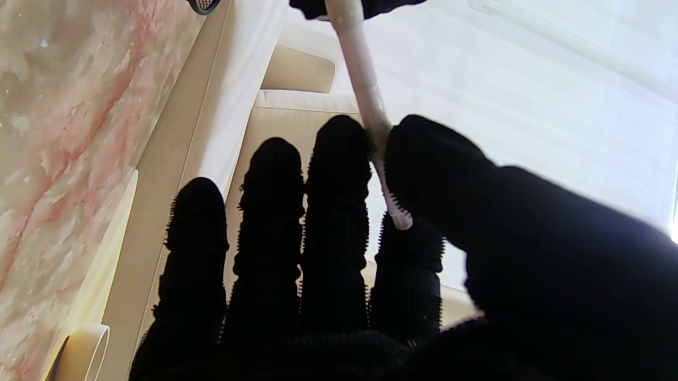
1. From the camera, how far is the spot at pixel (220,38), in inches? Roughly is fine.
21 in.
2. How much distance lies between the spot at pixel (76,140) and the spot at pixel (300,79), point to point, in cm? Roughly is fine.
35 cm.
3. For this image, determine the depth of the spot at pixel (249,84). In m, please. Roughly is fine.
0.52 m.
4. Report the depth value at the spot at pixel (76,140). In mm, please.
306 mm.
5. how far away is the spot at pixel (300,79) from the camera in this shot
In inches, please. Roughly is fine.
21 in.
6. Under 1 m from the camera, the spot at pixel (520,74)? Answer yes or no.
Yes.
